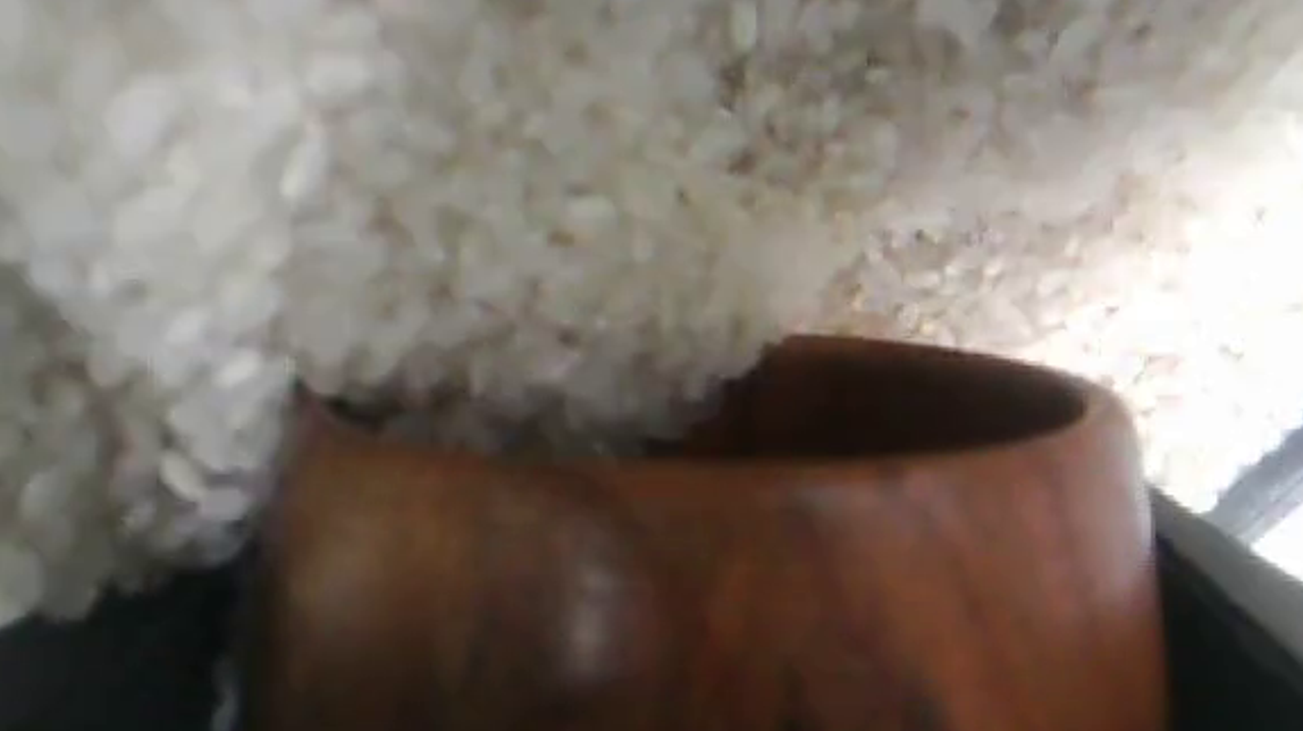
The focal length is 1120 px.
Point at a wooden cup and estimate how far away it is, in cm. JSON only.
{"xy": [707, 573], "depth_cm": 6.7}
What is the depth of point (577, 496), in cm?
6.8
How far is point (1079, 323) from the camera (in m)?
0.13
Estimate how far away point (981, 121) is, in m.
0.10
